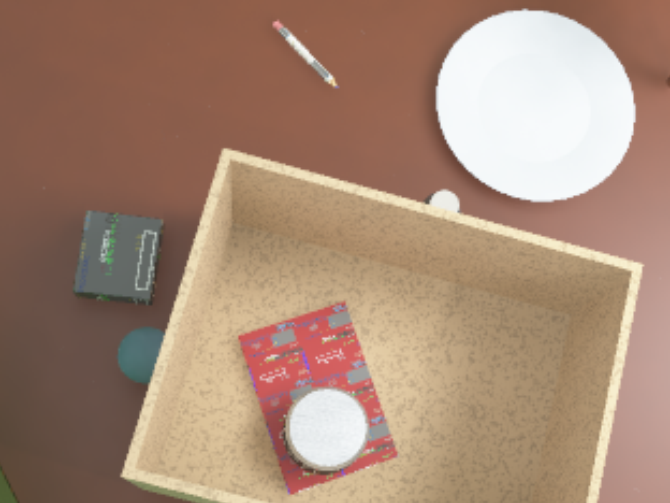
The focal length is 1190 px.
Prompt: Where along the depth axis is the plate at pixel [535, 106], counting from the camera? (in feet) Round it. Tell me briefly.
Response: Somewhere near 4 feet.

Prompt: Tell me if the surface at [91, 190] is beyond 9 feet from the camera.
Response: No

Prompt: What depth would a depth sensor at the camera report for the surface at [351, 170]? (in feet) Round it. Tell me briefly.
Response: 4 feet.

